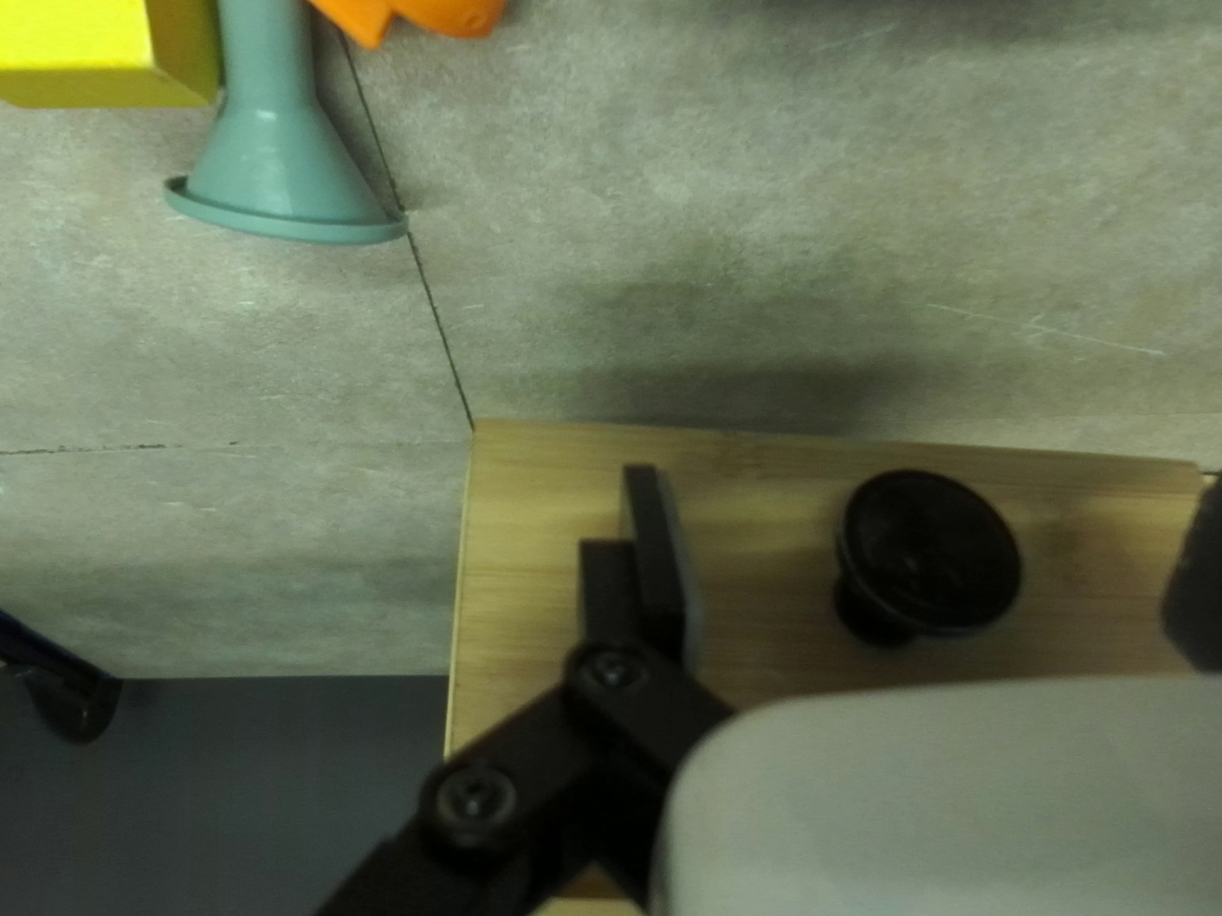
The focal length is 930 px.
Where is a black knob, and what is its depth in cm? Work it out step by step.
Position in the image: (932, 554)
Edge pixels: (837, 558), (1020, 558)
Size in the image = 1020 - 837 = 183 px
Real size ≈ 3.1 cm
Distance from the camera = focal length · real size / size in the image = 930 · 3.1 / 183 = 15.8 cm
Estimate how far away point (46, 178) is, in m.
0.241
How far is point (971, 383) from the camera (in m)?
0.312
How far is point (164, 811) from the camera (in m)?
0.637
